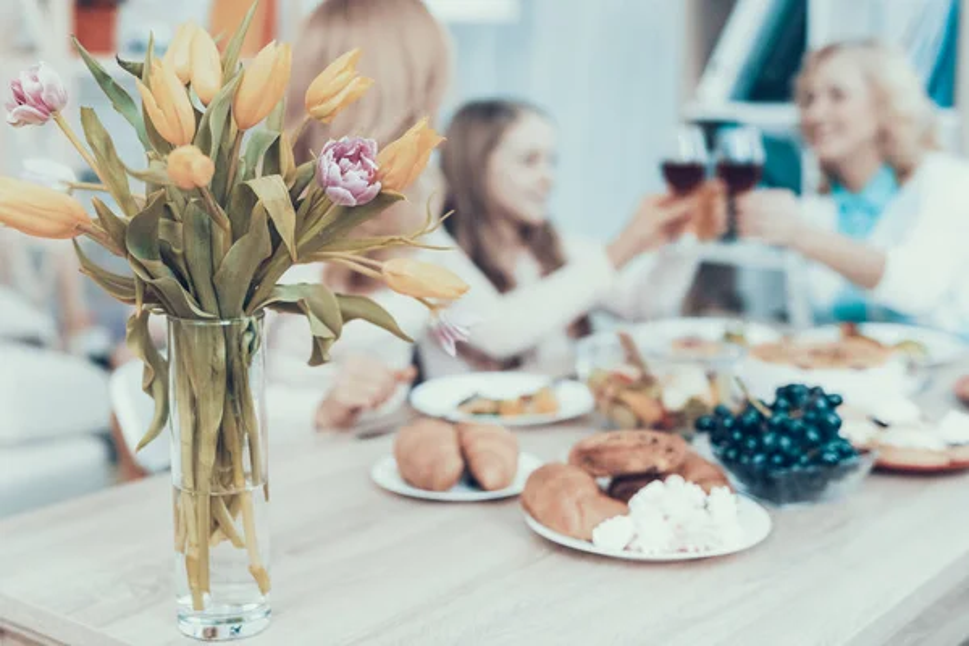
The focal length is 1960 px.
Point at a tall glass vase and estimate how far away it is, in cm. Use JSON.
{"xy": [220, 478], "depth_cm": 180.1}
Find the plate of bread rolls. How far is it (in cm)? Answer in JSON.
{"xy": [641, 501], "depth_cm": 198.1}
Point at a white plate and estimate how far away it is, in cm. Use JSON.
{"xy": [745, 512], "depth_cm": 207.8}
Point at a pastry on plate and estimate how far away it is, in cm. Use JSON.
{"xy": [629, 453], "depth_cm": 204.3}
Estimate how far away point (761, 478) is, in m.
2.105
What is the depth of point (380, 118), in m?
3.118
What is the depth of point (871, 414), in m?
2.328
